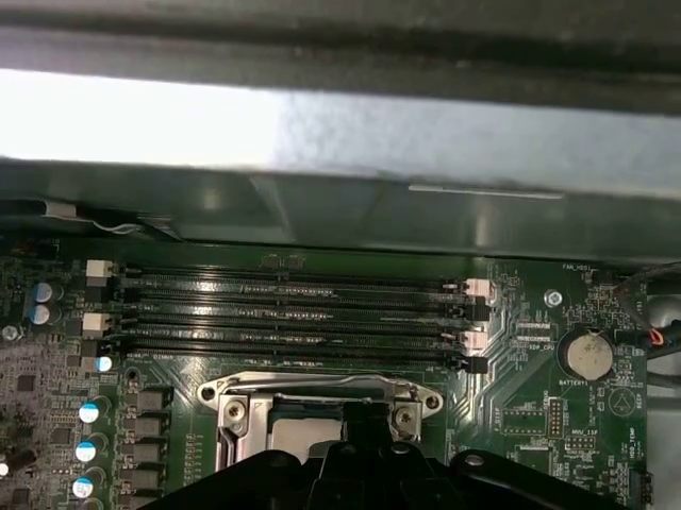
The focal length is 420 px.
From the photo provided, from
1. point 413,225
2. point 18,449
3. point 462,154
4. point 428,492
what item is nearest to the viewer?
point 462,154

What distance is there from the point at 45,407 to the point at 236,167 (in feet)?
0.63

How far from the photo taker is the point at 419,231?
0.13 m

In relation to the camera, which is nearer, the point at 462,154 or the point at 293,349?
the point at 462,154

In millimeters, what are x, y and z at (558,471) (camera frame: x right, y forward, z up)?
(95, 180, -91)

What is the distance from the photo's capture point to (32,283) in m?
0.17

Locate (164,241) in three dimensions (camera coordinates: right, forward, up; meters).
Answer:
(-0.073, 0.177, 0.008)

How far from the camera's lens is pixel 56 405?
17.2 centimetres

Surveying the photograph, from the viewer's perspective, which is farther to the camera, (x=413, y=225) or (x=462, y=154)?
(x=413, y=225)

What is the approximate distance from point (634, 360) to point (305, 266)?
5.93 inches

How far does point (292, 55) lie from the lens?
1.31 inches

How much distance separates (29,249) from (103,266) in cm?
4.5

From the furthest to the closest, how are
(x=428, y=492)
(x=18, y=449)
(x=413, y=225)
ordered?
(x=18, y=449), (x=413, y=225), (x=428, y=492)

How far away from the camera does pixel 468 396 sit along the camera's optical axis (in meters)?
0.18

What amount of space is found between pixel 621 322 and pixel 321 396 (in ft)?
0.45

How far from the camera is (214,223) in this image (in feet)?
0.47

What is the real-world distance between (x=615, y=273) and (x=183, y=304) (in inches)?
7.42

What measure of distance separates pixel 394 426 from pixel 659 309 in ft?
0.47

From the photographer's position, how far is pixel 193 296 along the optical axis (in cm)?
17.6

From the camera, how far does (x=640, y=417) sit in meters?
0.18

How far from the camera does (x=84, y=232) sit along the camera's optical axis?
0.17 m

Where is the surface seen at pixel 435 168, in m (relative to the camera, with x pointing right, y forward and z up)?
(0.008, 0.033, 0.007)
